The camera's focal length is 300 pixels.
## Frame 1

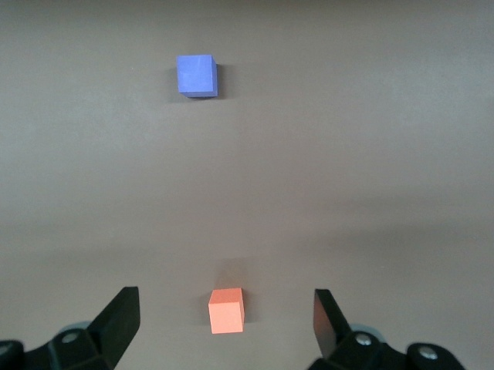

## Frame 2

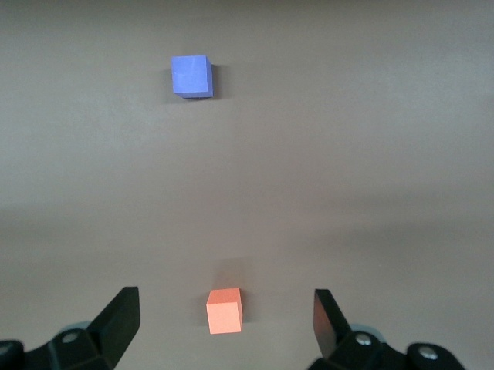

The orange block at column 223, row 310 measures 7.0 cm across.
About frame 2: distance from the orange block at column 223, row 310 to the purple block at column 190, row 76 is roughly 43.4 cm
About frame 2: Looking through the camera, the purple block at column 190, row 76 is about 50.5 cm away.
